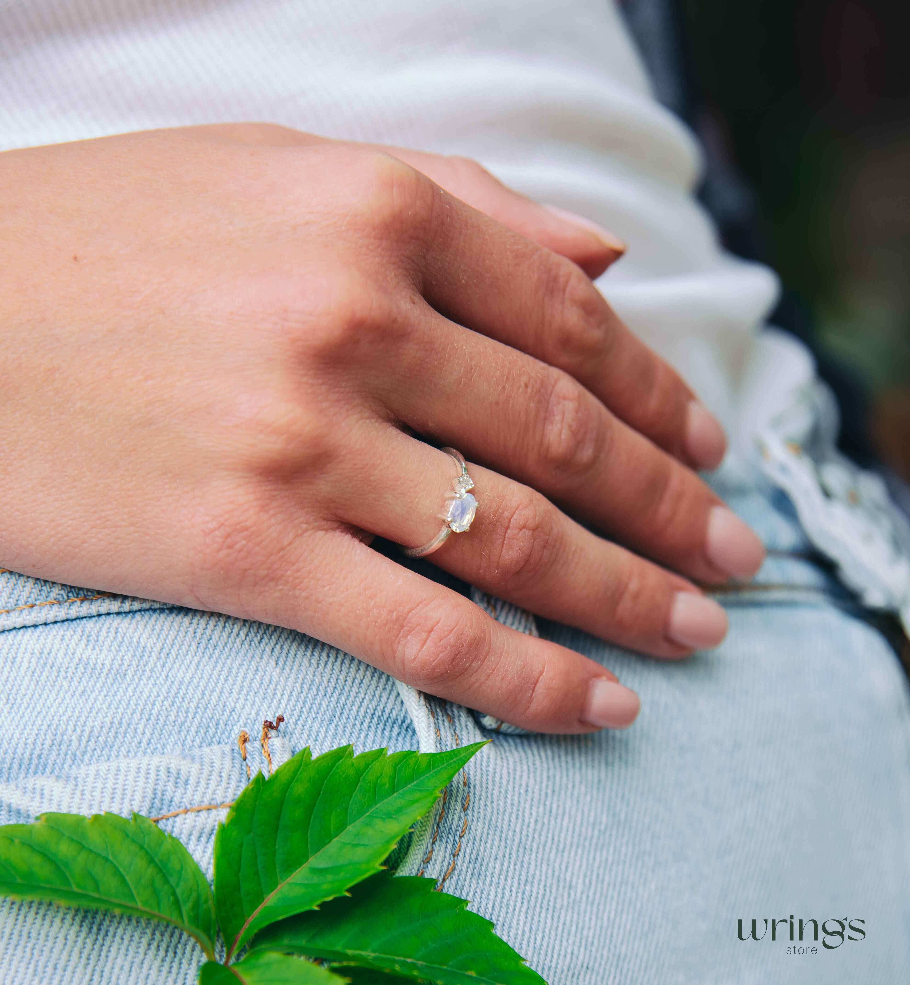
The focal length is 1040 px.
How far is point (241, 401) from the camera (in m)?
0.17
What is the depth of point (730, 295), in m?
0.25
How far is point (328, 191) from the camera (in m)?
0.18
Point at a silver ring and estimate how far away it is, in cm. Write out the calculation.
Position in the image: (452, 510)
Edges: (425, 556), (463, 456)
Apparent size = √((463 − 425)² + (556 − 456)²) = 107 px
Actual size ≈ 1.9 cm
Depth = focal length × actual size ÷ apparent size = 1040 × 1.9 ÷ 107 = 18.5 cm
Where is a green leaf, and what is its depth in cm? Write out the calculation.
Position in the image: (317, 829)
Edges: (215, 898), (481, 743)
Apparent size = √((481 − 215)² + (898 − 743)²) = 308 px
Actual size ≈ 4.5 cm
Depth = focal length × actual size ÷ apparent size = 1040 × 4.5 ÷ 308 = 15.2 cm
